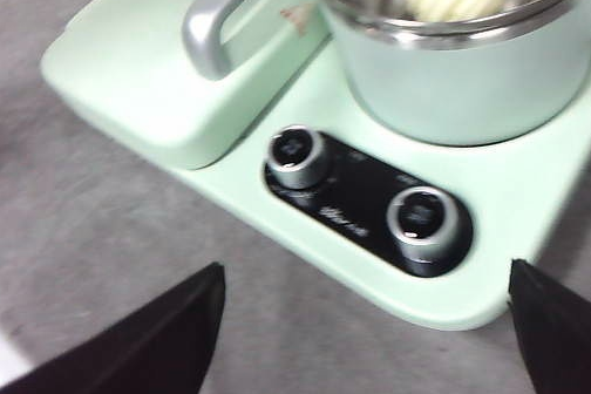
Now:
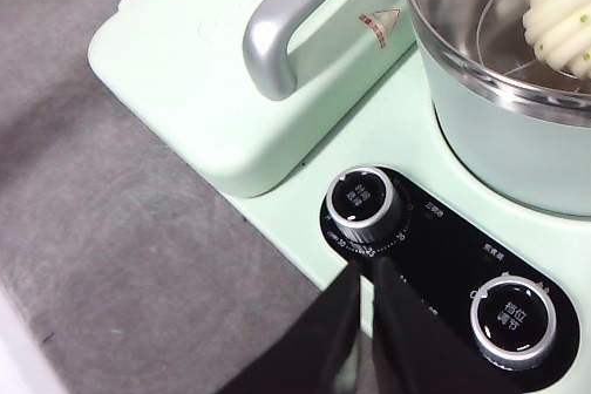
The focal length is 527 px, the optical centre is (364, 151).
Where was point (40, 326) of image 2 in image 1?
[7, 321]
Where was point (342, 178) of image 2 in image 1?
[277, 136]
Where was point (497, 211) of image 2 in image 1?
[405, 149]
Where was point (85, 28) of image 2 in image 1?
[28, 62]
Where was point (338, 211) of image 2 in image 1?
[276, 160]
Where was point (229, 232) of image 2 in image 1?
[182, 216]
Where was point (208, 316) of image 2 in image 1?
[169, 287]
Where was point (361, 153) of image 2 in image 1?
[293, 122]
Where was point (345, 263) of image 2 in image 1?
[286, 205]
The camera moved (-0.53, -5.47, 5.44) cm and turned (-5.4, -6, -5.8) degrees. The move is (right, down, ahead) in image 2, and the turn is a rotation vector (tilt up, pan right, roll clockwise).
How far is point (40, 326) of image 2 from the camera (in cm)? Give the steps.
In image 1: (7, 321)
Lens distortion: small
With the camera's turn undone = (7, 321) rotated by (5.4, 6, 5.8) degrees = (78, 228)
Parallax in y = 228 - 326 = -98 px
Pixels from centre = 228 - 151 = 77 px
Depth = (focal length × move down - pixels from centre × move ahead) / parallax = (527 × (-5.47) - 77 × 5.44) / (-98) = (-2882.69 - 418.88) / (-98) = -3301.57 / (-98) = 33.7 cm
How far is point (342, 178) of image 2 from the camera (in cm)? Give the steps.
In image 1: (277, 136)
Lens distortion: small
With the camera's turn undone = (277, 136) rotated by (5.4, 6, 5.8) degrees = (337, 81)
Parallax in y = 81 - 178 = -97 px
Pixels from centre = 81 - 151 = -70 px
Depth = (focal length × move down - pixels from centre × move ahead) / parallax = (527 × (-5.47) - (-70) × 5.44) / (-97) = (-2882.69 - (-380.8)) / (-97) = -2501.89 / (-97) = 25.8 cm
